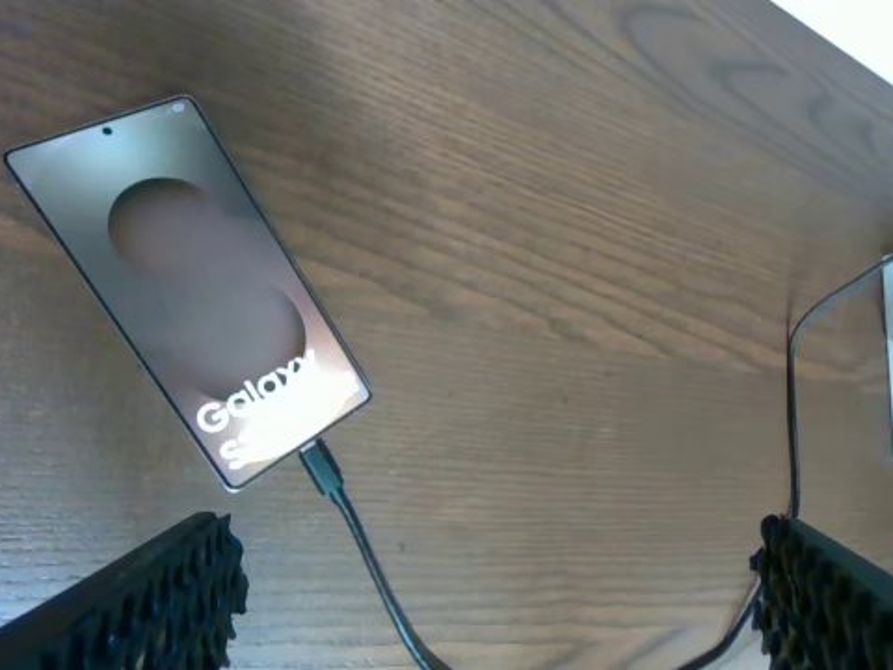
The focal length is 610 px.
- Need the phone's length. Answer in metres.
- about 0.161 m
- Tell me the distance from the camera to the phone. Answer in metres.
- about 0.253 m
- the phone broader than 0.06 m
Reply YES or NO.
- YES
